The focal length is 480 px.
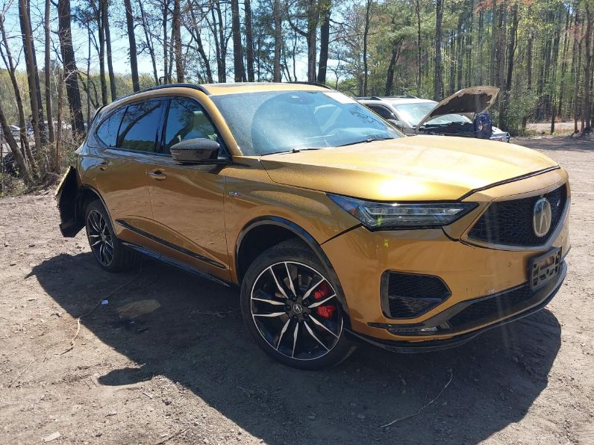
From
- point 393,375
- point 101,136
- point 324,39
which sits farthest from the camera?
point 324,39

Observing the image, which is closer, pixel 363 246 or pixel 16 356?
pixel 363 246

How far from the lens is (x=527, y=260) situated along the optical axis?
2.72m

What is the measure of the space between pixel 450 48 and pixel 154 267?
6411 cm

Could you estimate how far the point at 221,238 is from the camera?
3.53m

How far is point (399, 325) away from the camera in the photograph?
260 centimetres

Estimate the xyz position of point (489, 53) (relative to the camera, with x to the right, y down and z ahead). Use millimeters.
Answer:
(21714, -19104, 54250)

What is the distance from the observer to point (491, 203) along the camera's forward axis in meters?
2.53

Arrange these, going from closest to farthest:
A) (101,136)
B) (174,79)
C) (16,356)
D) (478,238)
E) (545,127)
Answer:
(478,238) < (16,356) < (101,136) < (174,79) < (545,127)

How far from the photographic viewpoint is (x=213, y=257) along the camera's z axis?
12.1 ft

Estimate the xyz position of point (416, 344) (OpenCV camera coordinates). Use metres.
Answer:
(0.65, 0.66, 2.61)

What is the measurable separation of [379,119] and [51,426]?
3.49m

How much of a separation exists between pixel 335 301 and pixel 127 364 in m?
1.64

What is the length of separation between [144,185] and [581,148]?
16.2m

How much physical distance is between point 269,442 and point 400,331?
36.0 inches

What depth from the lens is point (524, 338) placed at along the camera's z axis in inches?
134

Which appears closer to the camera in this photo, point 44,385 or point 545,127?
point 44,385

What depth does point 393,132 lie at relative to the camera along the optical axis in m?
4.25

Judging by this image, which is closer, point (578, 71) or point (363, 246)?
point (363, 246)

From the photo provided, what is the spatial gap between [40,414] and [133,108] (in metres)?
2.97

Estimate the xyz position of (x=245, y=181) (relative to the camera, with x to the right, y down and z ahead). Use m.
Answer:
(-0.35, -0.28, 3.26)

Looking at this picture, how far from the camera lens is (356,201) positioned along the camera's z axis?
8.61ft

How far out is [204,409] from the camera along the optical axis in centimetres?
286
